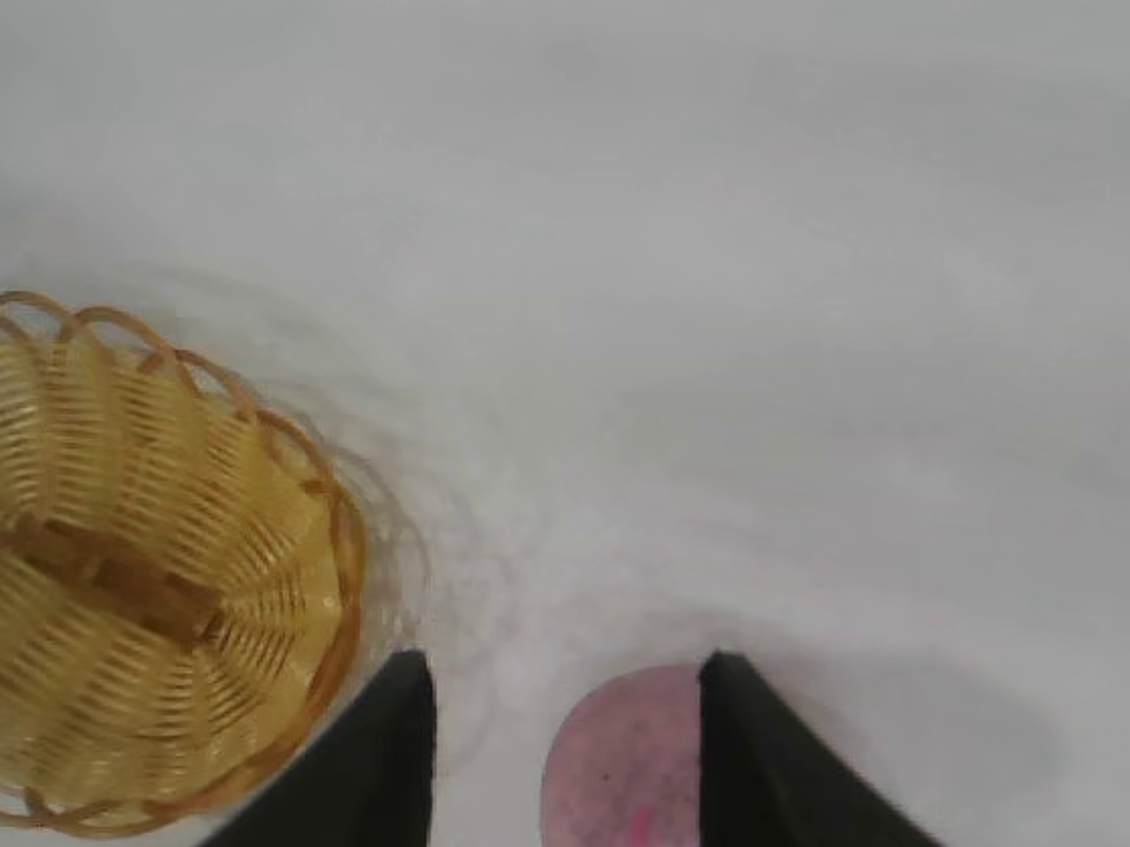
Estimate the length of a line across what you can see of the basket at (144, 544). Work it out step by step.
True size ≈ 15.4 cm
Edge pixels: (142, 322), (142, 831)
Size in pixels = 831 − 322 = 509 px
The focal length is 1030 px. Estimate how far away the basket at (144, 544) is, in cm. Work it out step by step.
Depth = focal length × true size ÷ size in pixels = 1030 × 15.4 ÷ 509 = 31.2 cm
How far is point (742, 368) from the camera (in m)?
0.275
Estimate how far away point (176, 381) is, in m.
0.299
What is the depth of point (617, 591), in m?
0.264
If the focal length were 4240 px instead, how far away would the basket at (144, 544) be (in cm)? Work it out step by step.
Depth = focal length × true size ÷ size in pixels = 4240 × 15.4 ÷ 509 = 128.3 cm
